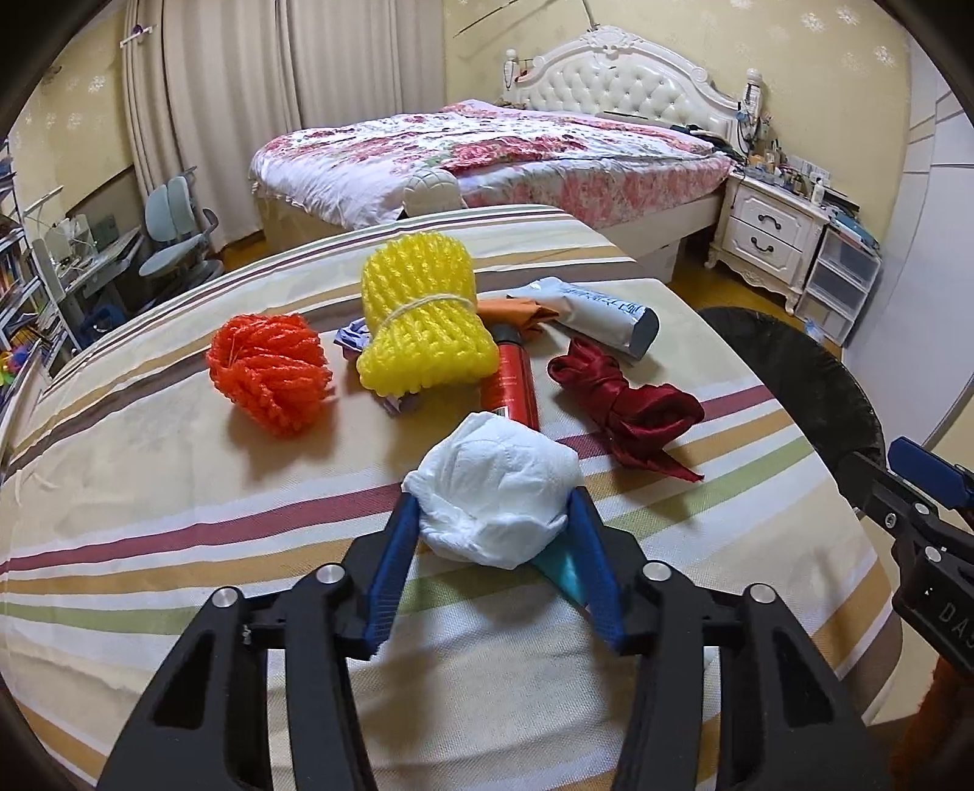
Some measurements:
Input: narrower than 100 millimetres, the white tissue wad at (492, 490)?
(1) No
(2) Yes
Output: (2)
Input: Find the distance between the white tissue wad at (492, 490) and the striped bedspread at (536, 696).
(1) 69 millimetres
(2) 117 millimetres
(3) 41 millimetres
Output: (1)
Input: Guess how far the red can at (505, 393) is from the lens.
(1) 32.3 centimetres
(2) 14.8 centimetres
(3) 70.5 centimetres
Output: (2)
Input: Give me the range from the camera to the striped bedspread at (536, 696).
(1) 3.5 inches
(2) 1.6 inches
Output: (1)
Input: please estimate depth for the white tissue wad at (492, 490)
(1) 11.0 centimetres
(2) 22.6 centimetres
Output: (1)
